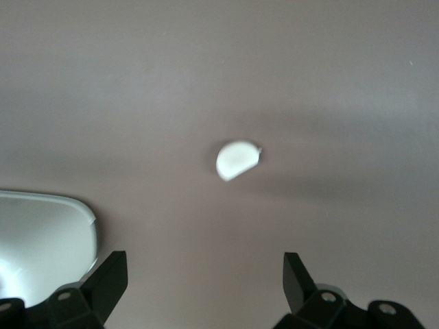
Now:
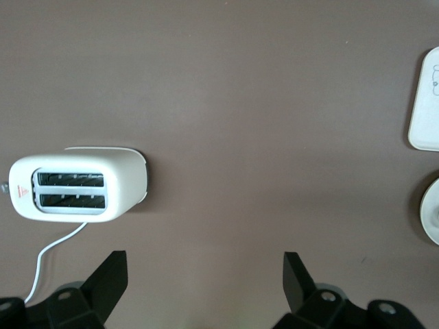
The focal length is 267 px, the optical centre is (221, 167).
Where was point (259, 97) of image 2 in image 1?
[268, 138]
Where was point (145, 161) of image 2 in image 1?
[93, 218]
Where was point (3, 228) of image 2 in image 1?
out of view
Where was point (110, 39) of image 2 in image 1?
[35, 29]
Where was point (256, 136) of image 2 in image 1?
[258, 194]
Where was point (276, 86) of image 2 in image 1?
[294, 124]
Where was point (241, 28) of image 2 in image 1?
[247, 27]
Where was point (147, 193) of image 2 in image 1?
[97, 260]
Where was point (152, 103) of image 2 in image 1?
[104, 135]
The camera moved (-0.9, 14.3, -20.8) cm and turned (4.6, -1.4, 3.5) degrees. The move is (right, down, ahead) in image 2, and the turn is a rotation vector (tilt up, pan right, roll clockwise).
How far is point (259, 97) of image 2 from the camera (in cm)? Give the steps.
Same point in image 1: (268, 138)
Lens distortion: small
With the camera's turn undone = (268, 138) rotated by (-4.6, 1.4, -3.5) degrees = (273, 156)
Disparity in y = 156 - 97 = 59 px
Pixels from centre = 156 - 167 = -11 px
Depth = (focal length × move down - pixels from centre × move ahead) / disparity = (267 × 14.3 - (-11) × (-20.8)) / 59 = (3818.1 - 228.8) / 59 = 3589.3 / 59 = 60.8 cm
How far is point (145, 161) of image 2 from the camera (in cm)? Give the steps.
Same point in image 1: (93, 218)
Lens distortion: small
With the camera's turn undone = (93, 218) rotated by (-4.6, 1.4, -3.5) degrees = (103, 248)
Disparity in y = 248 - 161 = 87 px
Pixels from centre = 248 - 167 = 81 px
Depth = (focal length × move down - pixels from centre × move ahead) / disparity = (267 × 14.3 - 81 × (-20.8)) / 87 = (3818.1 - (-1684.8)) / 87 = 5502.9 / 87 = 63.3 cm
